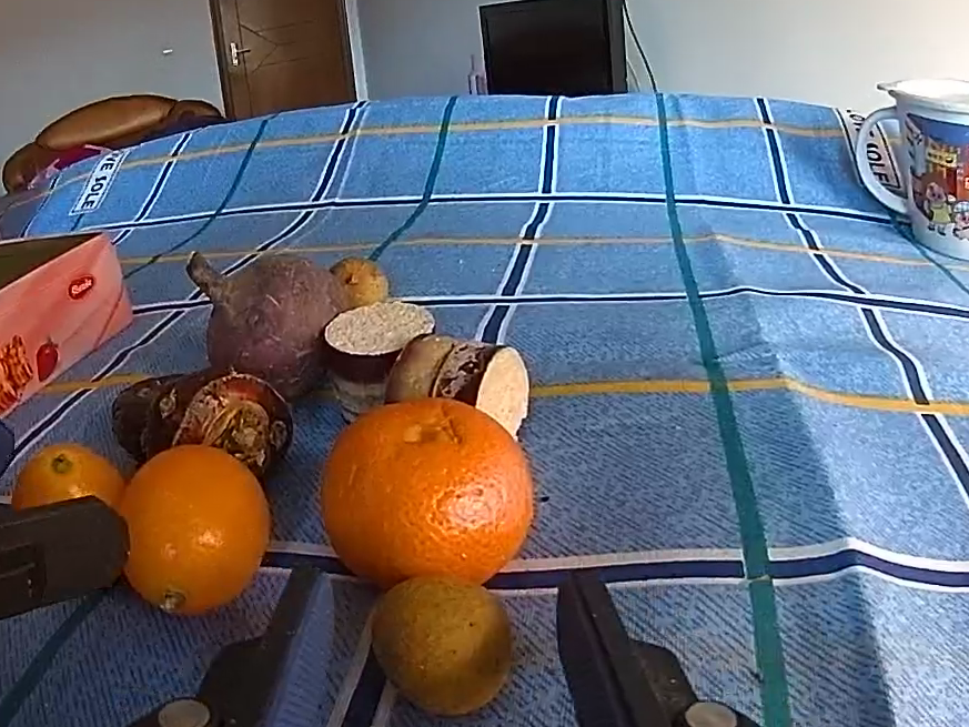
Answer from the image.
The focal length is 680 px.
<question>In pixel coordinates, is x of the printed mug minus x of the big orange seen at (x=427, y=491) negative or positive?</question>
<answer>positive</answer>
<question>Listing them right to left as the camera sees them, which should I name first, the printed mug or the brown-green fruit seen at (x=446, y=643)?</question>
<answer>the printed mug</answer>
<question>Stretching a string straight from the camera to each, which of the printed mug or the big orange seen at (x=427, y=491) needs more string?</question>
<answer>the printed mug</answer>
<question>Pulled directly away from the camera, would the brown-green fruit seen at (x=446, y=643) lead the way ahead of the printed mug?</question>
<answer>no</answer>
